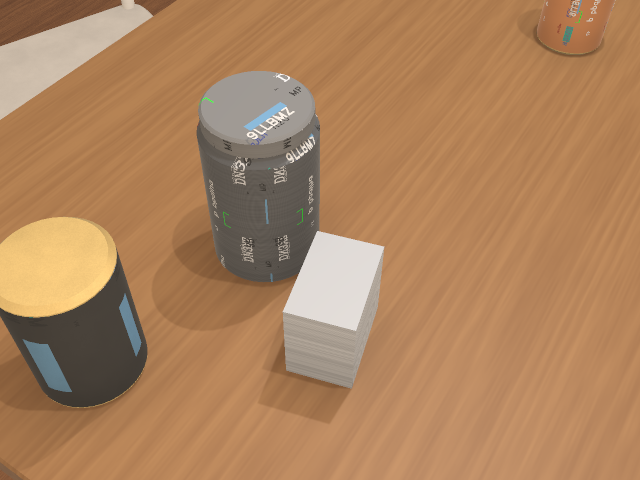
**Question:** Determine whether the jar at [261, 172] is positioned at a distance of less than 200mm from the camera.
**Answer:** no

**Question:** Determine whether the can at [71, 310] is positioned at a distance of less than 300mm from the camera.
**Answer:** no

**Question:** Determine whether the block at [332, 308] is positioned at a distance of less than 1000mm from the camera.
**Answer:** yes

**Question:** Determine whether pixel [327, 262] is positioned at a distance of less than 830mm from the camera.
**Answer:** yes

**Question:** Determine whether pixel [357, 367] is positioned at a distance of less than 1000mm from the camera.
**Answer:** yes

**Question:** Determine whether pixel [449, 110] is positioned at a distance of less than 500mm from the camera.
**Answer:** no

